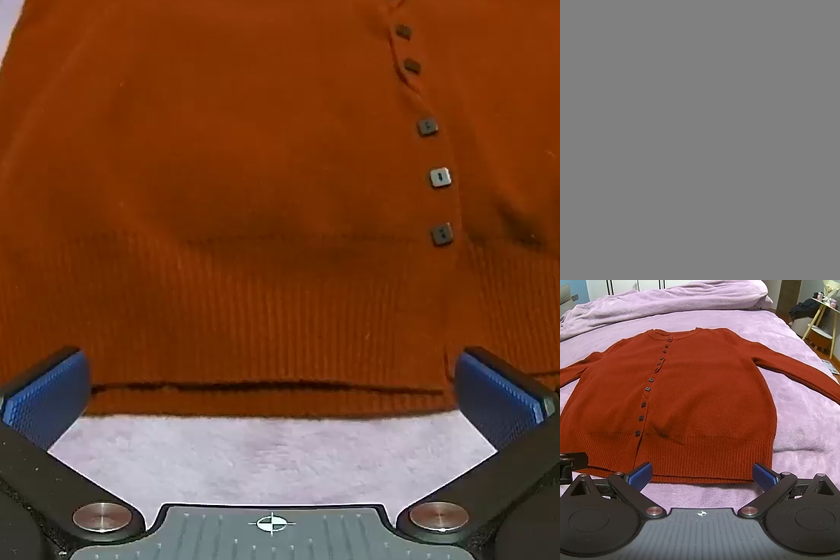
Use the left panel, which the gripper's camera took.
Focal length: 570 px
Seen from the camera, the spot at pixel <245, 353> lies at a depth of 9.4 inches.
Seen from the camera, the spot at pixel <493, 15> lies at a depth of 12.3 inches.
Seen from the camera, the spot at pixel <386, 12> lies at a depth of 12.2 inches.
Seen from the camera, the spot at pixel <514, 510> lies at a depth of 2.6 inches.
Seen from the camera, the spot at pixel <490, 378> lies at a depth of 4.5 inches.
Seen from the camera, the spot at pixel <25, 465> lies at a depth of 2.8 inches.
